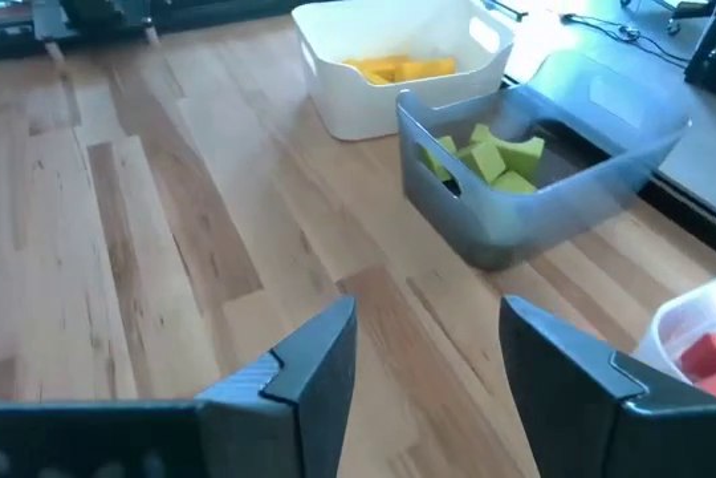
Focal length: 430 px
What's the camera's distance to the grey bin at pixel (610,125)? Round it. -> approximately 38 centimetres
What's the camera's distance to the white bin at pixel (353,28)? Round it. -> approximately 46 centimetres
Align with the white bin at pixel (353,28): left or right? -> left
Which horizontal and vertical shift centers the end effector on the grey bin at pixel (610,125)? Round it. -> right by 18 centimetres; up by 2 centimetres
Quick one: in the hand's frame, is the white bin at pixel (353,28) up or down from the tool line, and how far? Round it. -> up by 11 centimetres
